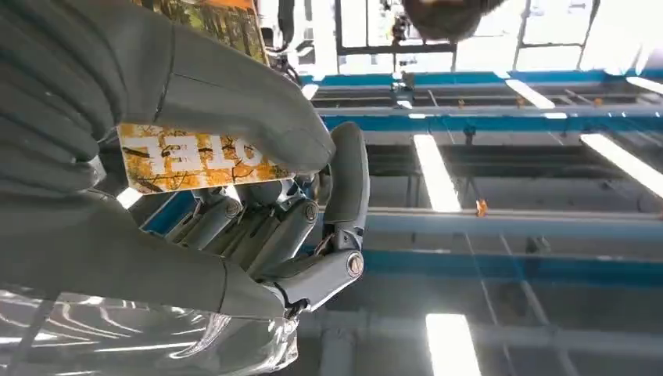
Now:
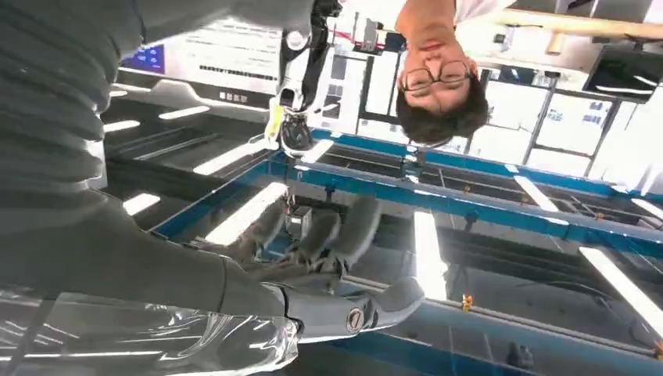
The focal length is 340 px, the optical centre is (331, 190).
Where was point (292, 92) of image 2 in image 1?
[271, 30]
